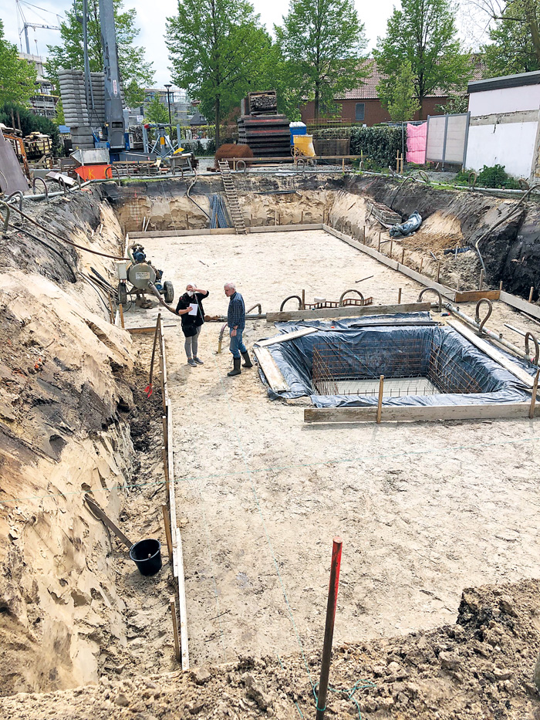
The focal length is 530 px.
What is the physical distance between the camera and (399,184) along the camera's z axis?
883 inches

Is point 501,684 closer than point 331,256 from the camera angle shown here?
Yes

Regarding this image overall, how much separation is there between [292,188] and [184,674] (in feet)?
86.1

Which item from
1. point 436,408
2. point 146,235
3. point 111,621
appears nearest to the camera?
point 111,621

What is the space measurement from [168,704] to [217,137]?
4115cm

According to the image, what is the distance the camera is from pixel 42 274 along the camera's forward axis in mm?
9094

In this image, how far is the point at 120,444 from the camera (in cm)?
699

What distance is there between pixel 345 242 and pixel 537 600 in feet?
61.7

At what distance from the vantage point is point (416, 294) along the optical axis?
14.6 meters

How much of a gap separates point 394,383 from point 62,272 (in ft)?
23.8

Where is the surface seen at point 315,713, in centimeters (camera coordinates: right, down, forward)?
(29, 226, 341)

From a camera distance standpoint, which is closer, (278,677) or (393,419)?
(278,677)

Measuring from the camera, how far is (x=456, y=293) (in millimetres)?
13406

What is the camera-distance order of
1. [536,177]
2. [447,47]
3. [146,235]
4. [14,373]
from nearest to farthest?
[14,373] < [536,177] < [146,235] < [447,47]

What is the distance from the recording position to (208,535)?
5891 mm

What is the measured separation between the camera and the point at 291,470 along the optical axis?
7.07m

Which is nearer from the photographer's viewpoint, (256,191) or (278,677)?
(278,677)

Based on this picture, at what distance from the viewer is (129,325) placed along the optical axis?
12.2 metres

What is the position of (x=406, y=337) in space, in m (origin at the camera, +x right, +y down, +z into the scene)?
(2.99, -0.49, 11.70)

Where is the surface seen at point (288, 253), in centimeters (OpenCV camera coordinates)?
(71, -400, 2005)

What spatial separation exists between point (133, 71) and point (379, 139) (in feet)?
76.5

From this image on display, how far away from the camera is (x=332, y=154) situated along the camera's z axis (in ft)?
109

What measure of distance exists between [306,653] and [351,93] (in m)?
50.7
